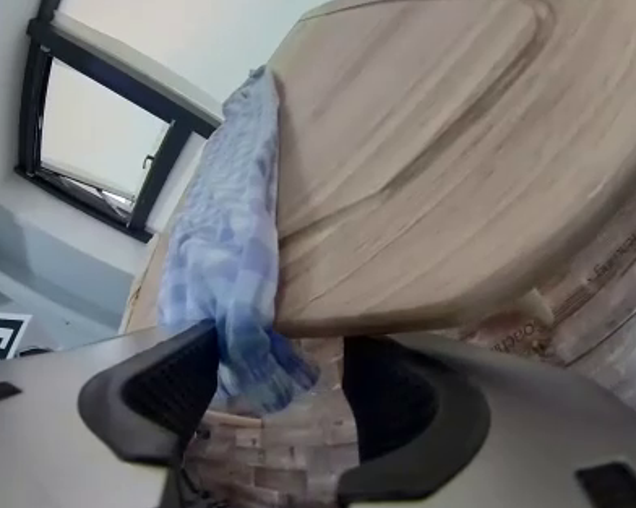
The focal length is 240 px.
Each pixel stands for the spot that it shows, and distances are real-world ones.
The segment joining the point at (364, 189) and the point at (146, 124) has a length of 1.395m.
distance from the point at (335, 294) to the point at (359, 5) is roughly 0.253m
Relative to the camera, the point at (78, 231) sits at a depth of 1.038m.
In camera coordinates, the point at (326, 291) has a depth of 0.080m.
